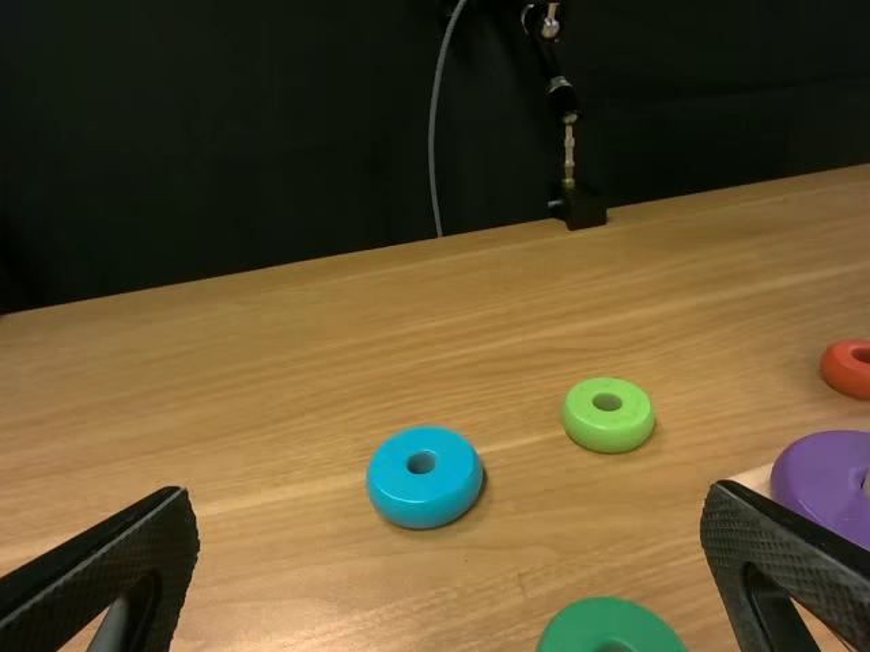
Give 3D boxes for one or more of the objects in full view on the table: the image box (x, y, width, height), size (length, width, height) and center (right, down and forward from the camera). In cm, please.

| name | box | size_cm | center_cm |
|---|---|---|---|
| blue ring | [367, 427, 116, 101] | [5.9, 5.4, 2.1] | [-0.4, 8.4, 28.6] |
| light green ring | [561, 378, 94, 76] | [4.9, 4.6, 2.0] | [9.9, 5.5, 31.2] |

